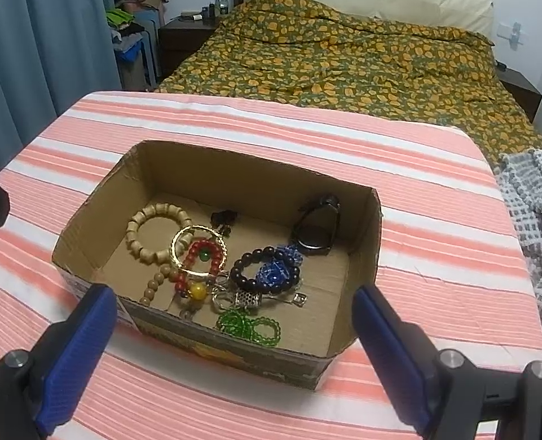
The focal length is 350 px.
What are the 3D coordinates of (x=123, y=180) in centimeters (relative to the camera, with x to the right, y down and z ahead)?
(-17.8, -4.6, 39.0)

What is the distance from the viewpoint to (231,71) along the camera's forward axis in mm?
1436

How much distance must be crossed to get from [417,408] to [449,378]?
11 millimetres

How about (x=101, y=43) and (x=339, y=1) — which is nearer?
(x=101, y=43)

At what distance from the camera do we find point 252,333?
32.8 cm

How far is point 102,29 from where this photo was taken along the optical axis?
1.561 meters

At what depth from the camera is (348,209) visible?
0.386 m

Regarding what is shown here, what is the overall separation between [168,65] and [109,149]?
1986 millimetres

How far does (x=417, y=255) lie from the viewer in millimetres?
417

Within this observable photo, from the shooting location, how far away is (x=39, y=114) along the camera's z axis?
141.5 cm

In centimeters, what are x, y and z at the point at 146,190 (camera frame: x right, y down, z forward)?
(-16.5, -3.9, 44.0)

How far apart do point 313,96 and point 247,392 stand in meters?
1.230

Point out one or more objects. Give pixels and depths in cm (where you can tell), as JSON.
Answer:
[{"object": "open cardboard box", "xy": [363, 252]}, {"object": "red bead bracelet", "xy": [205, 257]}, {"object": "black watch", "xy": [315, 226], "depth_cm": 41.7}, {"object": "wooden bead bracelet", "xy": [154, 232]}]

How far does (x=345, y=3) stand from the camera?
177.8 cm

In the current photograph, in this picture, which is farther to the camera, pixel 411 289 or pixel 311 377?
pixel 411 289

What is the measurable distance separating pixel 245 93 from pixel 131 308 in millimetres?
1164

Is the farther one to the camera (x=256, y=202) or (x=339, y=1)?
(x=339, y=1)

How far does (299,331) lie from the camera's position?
34.0 centimetres
